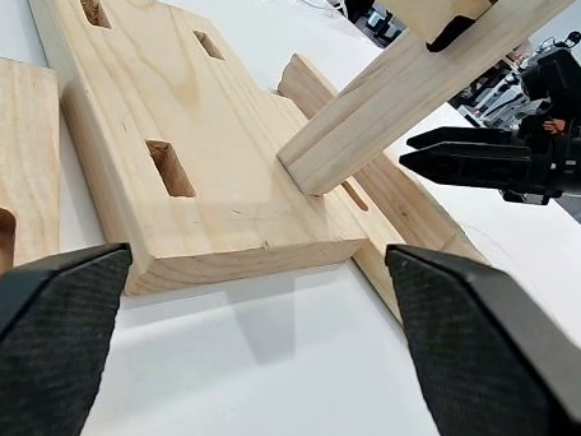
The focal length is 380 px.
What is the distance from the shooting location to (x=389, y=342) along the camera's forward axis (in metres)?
0.21

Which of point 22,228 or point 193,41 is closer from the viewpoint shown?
point 22,228

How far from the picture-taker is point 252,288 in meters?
0.18

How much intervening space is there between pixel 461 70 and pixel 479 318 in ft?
0.45

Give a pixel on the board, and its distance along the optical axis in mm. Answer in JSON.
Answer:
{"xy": [182, 137], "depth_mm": 194}

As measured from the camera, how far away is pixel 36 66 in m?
0.17

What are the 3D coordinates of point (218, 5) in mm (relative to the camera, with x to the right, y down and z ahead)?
(-86, -249, 456)

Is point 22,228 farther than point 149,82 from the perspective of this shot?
No

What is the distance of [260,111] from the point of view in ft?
0.87

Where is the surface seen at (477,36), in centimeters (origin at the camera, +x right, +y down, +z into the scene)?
(7.5, -7.3, 16.6)

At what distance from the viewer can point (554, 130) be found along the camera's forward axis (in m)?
0.28

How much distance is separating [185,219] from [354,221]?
4.47 inches

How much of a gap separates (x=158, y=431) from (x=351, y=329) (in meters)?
0.11

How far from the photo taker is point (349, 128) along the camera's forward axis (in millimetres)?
202

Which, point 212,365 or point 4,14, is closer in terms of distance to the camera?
point 212,365

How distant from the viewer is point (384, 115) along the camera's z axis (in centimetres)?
19.1

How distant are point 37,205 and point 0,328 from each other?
0.09 m

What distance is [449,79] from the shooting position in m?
0.17
